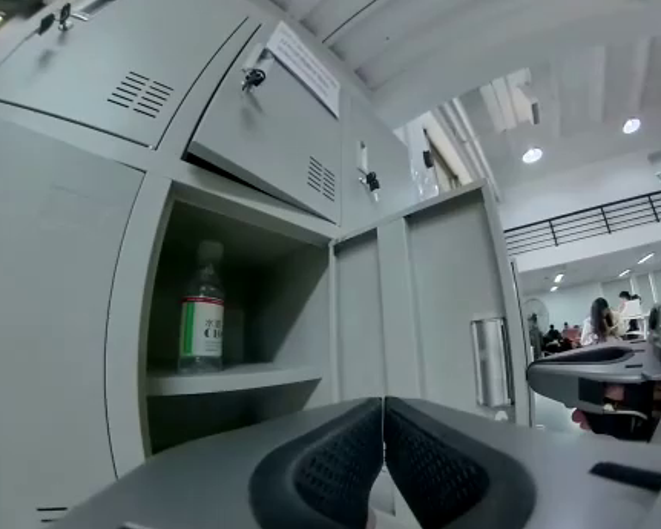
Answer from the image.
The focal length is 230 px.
| closest to lens, pixel (483, 117) or pixel (194, 305) | pixel (194, 305) |
| distance from camera to pixel (522, 129) (metres) | 4.01 |
| range to pixel (382, 112) (metres) | 1.50 |
| lens-to-pixel (586, 175) distance (metres) | 3.87 |
| pixel (555, 114) camera range (metres) | 3.12 |
| dist pixel (555, 114) to pixel (194, 305) (metres) | 6.64 |
